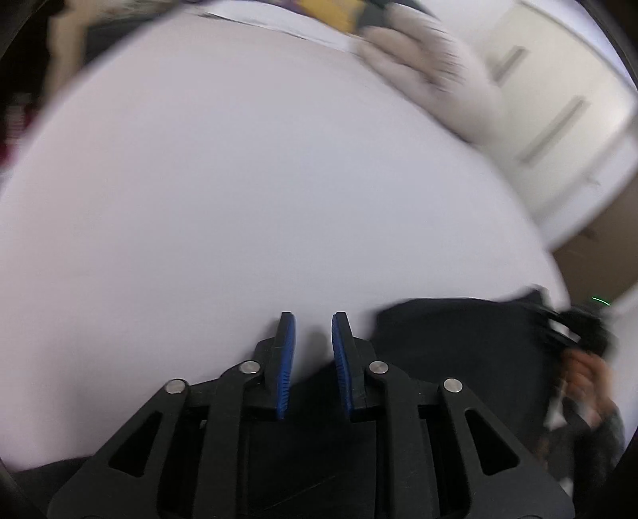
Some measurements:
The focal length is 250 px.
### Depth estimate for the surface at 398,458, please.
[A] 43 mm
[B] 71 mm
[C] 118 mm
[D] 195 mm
A

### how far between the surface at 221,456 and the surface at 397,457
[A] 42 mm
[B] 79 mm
A

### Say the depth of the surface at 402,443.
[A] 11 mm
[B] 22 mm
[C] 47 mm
C

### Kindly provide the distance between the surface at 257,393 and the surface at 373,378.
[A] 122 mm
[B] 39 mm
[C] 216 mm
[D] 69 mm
B

